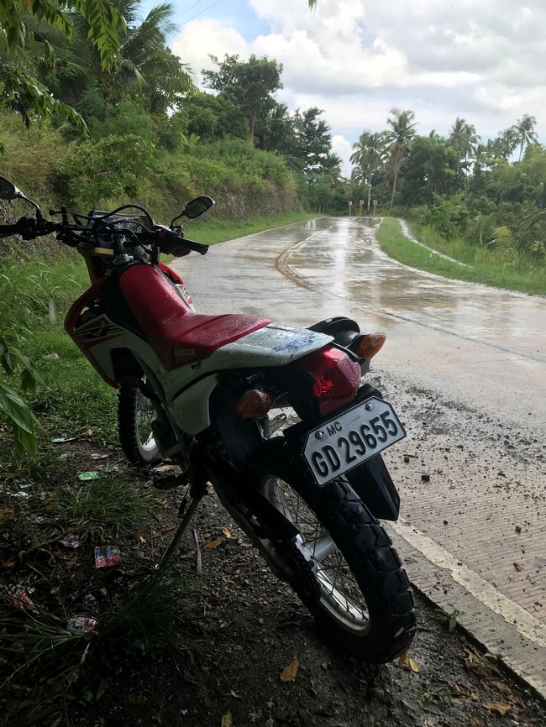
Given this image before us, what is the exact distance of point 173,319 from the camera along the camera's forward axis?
2291 mm

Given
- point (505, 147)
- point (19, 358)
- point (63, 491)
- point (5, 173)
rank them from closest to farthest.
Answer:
1. point (19, 358)
2. point (63, 491)
3. point (5, 173)
4. point (505, 147)

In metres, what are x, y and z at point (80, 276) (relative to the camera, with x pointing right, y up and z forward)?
(-3.15, 1.42, 8.95)

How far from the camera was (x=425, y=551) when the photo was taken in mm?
2578

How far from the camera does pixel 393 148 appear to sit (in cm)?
6525

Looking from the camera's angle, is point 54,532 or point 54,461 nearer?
point 54,532

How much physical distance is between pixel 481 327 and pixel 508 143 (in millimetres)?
74900

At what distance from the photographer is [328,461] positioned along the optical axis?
174 centimetres

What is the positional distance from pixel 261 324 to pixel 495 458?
2.25 metres

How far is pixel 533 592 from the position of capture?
231 cm

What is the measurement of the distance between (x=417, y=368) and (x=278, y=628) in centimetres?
388

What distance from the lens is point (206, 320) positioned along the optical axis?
2.22 meters

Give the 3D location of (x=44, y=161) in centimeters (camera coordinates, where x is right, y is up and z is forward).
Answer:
(-514, 455, 1232)

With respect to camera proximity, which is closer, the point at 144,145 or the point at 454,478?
the point at 454,478

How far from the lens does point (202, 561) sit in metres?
2.51

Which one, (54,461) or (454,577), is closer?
(454,577)

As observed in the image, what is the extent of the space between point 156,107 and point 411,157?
1501 inches

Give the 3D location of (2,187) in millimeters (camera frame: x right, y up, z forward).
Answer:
(-1296, 842, 2617)

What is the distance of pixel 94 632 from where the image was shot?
6.42ft

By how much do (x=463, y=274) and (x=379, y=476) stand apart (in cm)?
1287

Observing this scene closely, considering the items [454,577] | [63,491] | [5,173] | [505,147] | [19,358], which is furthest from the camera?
[505,147]

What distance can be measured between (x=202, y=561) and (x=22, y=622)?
0.78 m

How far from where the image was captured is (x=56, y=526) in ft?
8.74
